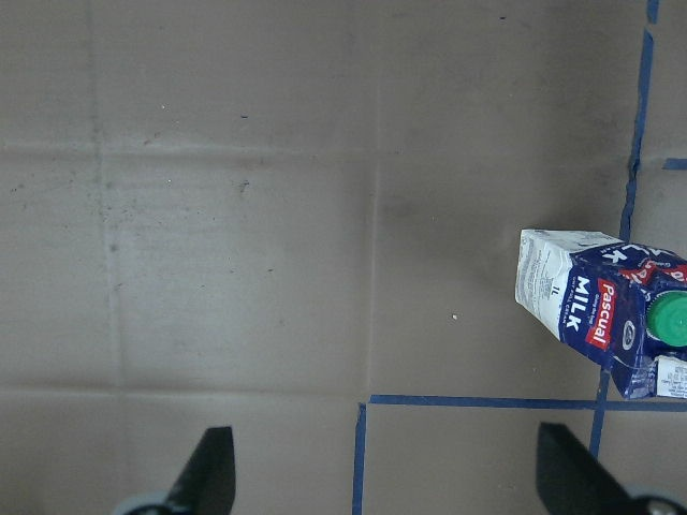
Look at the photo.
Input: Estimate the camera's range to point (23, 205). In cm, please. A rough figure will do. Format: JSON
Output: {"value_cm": 46}
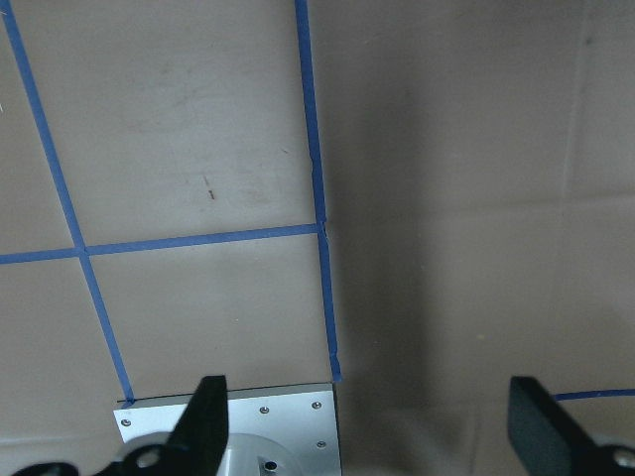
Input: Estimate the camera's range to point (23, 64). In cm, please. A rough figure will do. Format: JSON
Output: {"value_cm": 39}
